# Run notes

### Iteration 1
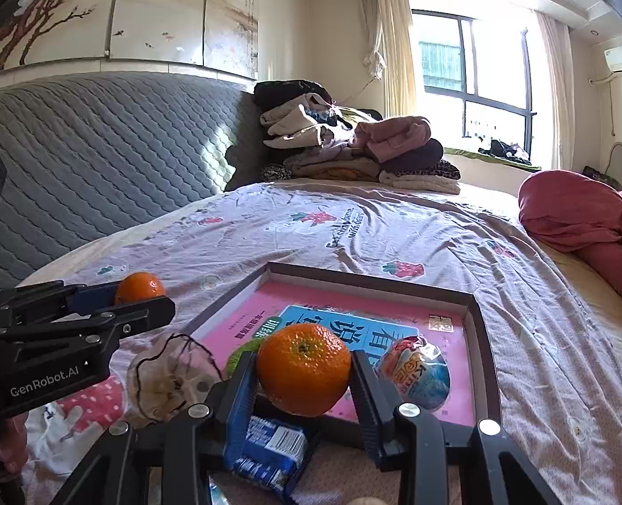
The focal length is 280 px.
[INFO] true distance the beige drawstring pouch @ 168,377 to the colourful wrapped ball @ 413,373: 185 millimeters
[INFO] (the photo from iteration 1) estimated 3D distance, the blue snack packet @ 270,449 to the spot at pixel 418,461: 134 millimeters
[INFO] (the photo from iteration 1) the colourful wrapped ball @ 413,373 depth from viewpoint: 178 millimeters

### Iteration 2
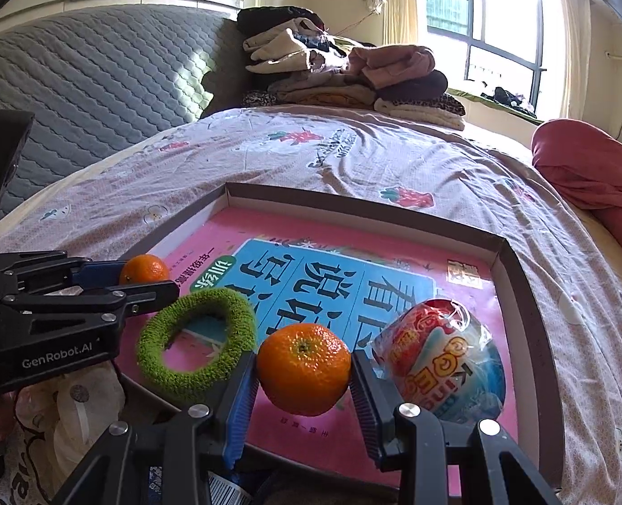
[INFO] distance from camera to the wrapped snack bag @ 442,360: 93 millimeters
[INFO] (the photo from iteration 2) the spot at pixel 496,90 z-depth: 1985 millimeters

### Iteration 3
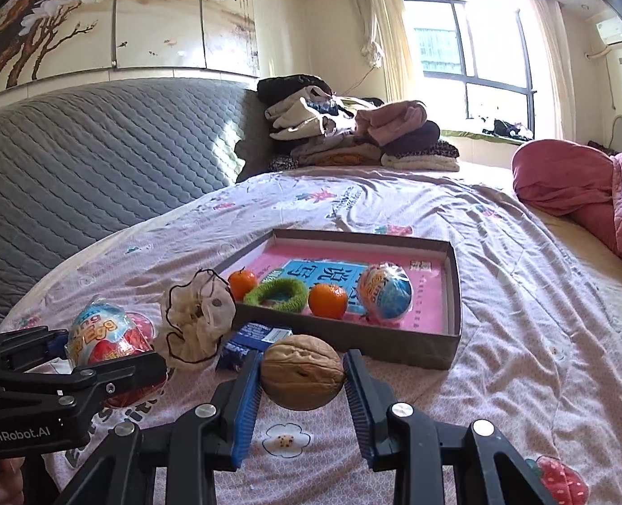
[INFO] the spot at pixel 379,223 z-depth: 545 millimeters
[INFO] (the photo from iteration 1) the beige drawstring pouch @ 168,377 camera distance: 175 millimeters
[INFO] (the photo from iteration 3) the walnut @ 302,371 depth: 95 millimeters
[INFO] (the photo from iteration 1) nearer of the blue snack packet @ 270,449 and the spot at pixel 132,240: The blue snack packet @ 270,449
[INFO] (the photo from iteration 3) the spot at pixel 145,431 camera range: 61 millimeters
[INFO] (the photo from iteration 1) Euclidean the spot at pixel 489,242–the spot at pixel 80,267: 893 millimeters
